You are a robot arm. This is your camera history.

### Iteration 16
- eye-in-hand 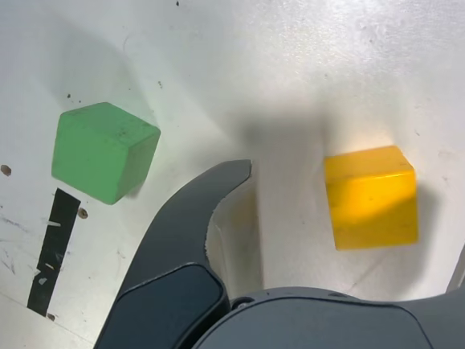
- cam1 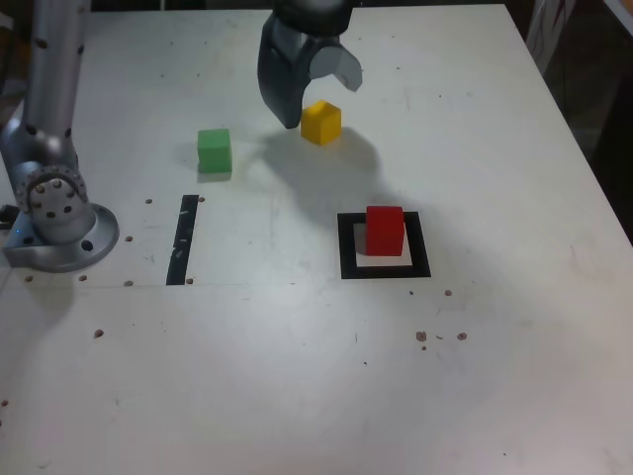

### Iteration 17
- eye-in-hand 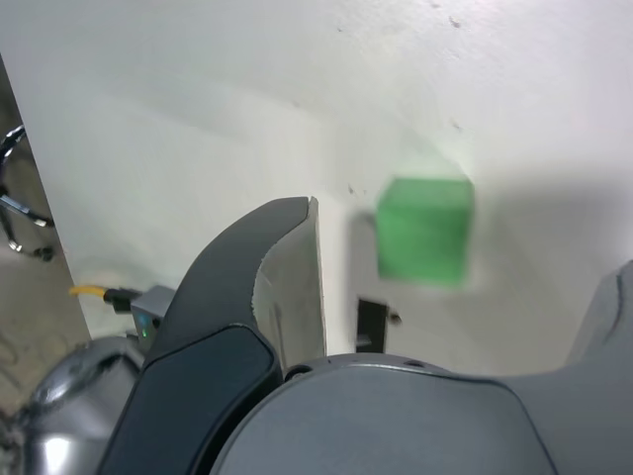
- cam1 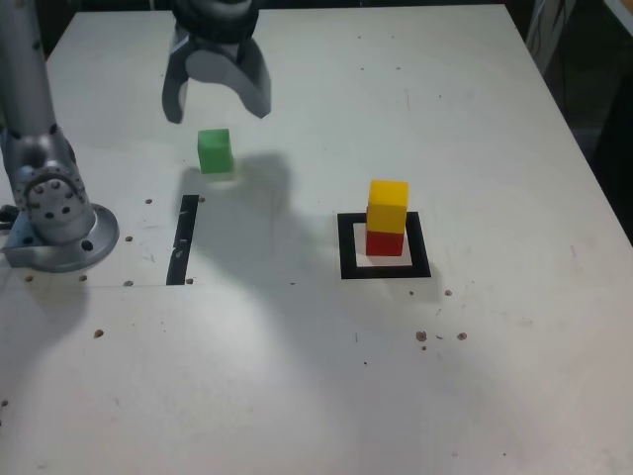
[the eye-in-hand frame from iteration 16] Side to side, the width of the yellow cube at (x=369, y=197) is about 4.0 cm.
